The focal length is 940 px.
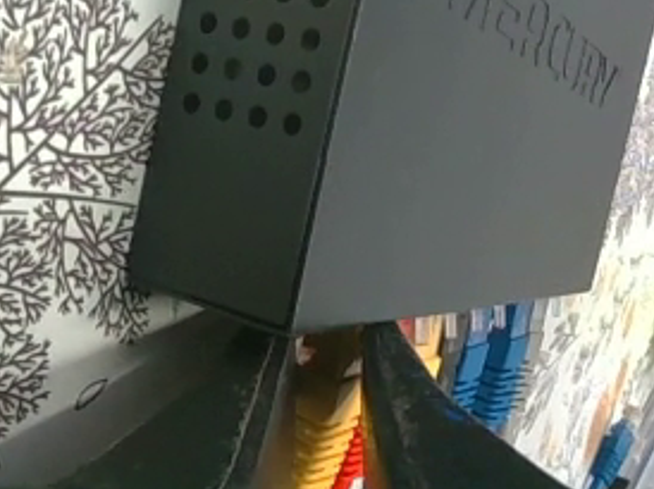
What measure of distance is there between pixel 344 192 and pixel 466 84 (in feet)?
0.112

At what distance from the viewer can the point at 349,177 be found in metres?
0.114

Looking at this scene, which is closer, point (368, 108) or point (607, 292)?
point (368, 108)

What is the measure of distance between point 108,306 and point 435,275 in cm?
5.1

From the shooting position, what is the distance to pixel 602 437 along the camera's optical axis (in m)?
0.481

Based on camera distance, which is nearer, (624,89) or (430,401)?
(430,401)

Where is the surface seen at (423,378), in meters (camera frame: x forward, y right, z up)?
(0.111, 0.011, -0.016)

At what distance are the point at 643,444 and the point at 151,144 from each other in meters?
0.577

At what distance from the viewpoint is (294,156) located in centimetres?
10.9

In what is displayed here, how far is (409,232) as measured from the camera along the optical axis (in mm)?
132

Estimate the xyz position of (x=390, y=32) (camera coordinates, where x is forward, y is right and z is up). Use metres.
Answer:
(0.113, 0.008, 0.026)

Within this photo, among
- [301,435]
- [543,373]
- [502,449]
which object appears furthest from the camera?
[543,373]

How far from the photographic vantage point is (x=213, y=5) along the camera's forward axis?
113mm

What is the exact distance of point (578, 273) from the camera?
219 millimetres

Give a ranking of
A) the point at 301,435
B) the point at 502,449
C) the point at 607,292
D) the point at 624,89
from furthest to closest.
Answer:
the point at 607,292 > the point at 624,89 > the point at 301,435 > the point at 502,449

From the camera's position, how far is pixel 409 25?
117mm

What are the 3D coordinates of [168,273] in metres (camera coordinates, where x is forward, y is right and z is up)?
(0.116, -0.020, -0.003)

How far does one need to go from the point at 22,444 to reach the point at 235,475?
4.0 cm

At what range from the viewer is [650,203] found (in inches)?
17.23

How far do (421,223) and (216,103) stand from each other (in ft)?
0.122

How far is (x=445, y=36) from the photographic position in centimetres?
12.7

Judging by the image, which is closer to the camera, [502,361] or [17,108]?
[17,108]

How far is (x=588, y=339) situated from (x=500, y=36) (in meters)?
0.265
